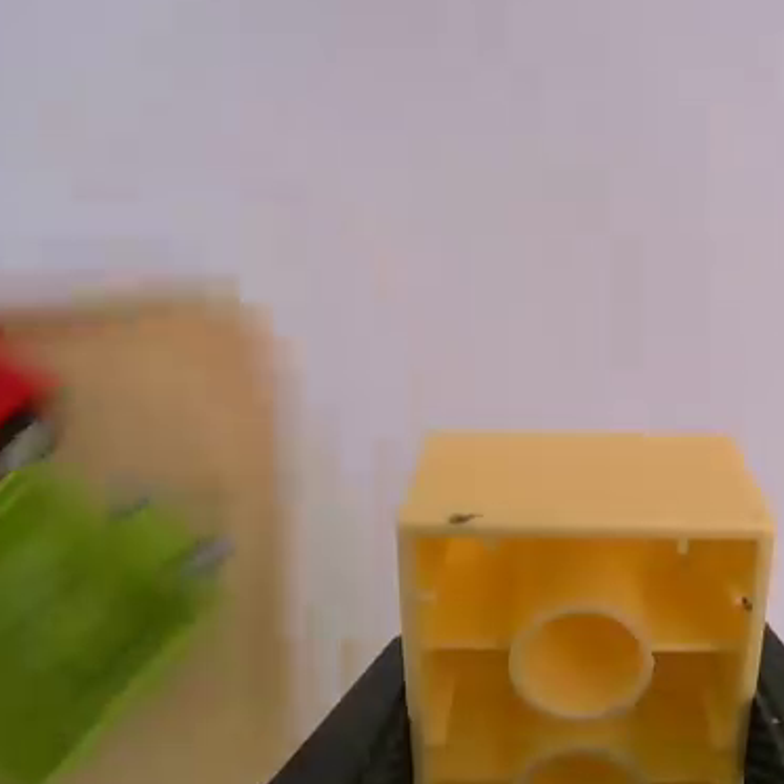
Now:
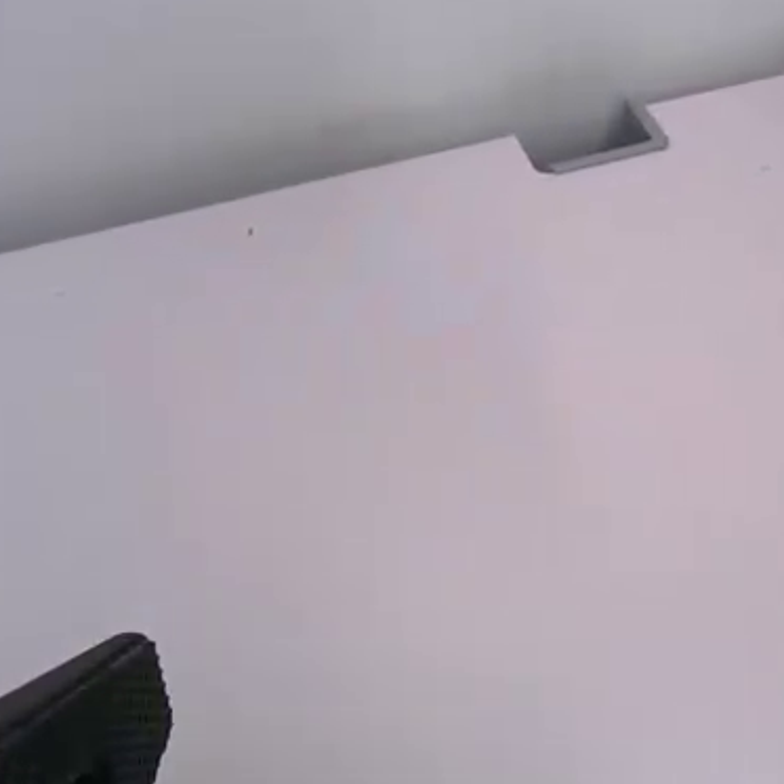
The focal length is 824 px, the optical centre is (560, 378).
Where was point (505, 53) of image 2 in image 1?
out of view
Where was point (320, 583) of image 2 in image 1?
[702, 216]
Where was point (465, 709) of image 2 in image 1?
out of view
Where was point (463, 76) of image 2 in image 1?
out of view
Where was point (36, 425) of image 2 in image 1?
[480, 50]
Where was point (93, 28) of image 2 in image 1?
out of view
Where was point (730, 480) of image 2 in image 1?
out of view
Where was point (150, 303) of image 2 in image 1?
out of view
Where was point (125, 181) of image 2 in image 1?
out of view
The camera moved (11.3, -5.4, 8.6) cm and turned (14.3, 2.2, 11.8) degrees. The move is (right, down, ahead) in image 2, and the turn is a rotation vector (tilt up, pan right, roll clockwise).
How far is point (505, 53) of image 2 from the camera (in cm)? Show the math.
Same point in image 1: out of view, so can't triangulate
Depth by eye ≈ 37.0 cm
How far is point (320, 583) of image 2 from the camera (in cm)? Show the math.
Same point in image 1: (702, 216)
Lens distortion: small
Corrected for the turn = (702, 216) rotated by (-14.3, -2.2, -11.8) degrees = (653, 401)
Disparity in x = 653 - 320 = 333 px
Pixels from centre = 653 - 560 = 93 px
Depth = (focal length × move right - pixels from centre × move ahead) / disparity = (824 × 11.3 - 93 × 8.6) / 333 = (9311.2 - 799.8) / 333 = 8511.4 / 333 = 25.6 cm
